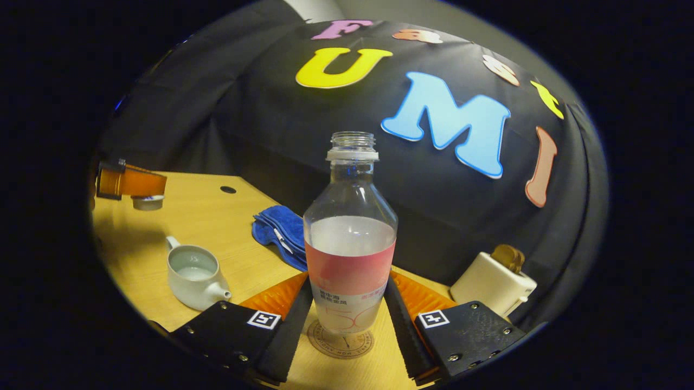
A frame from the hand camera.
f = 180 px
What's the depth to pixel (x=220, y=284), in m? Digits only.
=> 0.126
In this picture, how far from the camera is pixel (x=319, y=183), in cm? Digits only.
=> 51.8
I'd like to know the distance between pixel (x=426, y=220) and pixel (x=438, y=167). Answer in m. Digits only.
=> 0.159
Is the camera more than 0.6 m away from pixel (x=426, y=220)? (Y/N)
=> N
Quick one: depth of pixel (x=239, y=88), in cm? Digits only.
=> 49.4
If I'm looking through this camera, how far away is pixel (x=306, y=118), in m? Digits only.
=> 0.510
